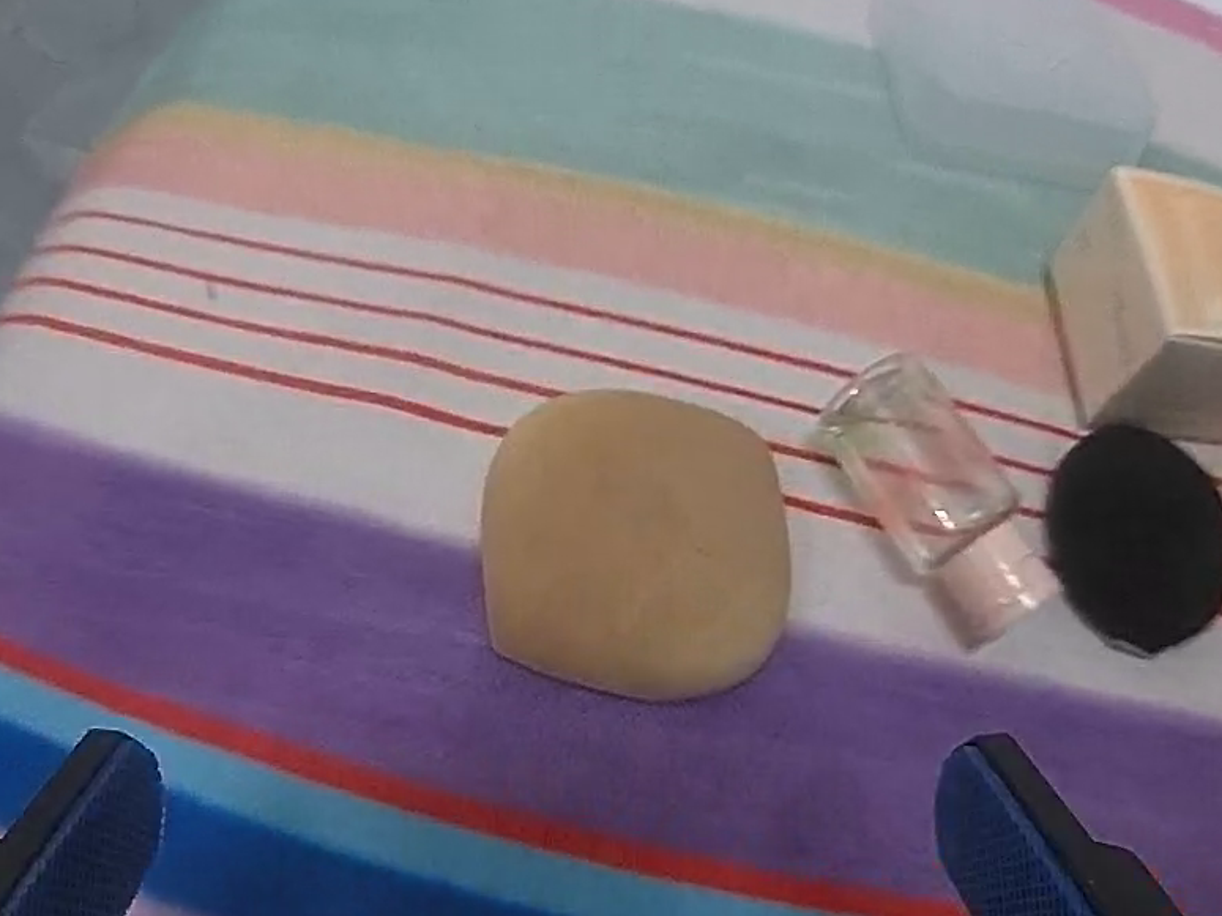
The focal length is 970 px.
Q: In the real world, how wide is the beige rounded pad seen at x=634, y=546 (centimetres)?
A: Looks like 6.0 cm.
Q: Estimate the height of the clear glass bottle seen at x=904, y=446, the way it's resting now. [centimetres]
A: Its top is 2.2 cm up.
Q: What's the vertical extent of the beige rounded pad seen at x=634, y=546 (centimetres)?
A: Its top is 1.6 cm up.
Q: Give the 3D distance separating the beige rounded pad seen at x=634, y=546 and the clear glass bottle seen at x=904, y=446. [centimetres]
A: About 6.1 cm apart.
